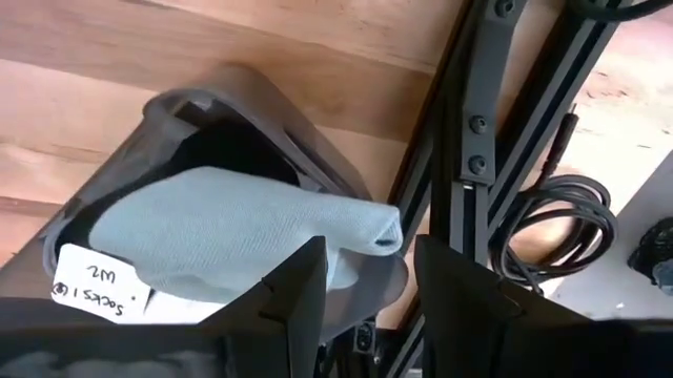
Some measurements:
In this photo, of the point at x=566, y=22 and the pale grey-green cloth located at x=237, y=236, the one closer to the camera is the pale grey-green cloth located at x=237, y=236.
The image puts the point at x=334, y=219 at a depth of 13.7 centimeters.
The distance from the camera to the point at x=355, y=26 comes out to 18.0 centimeters.
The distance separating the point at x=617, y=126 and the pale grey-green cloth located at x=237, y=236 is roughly 25.0 centimeters.
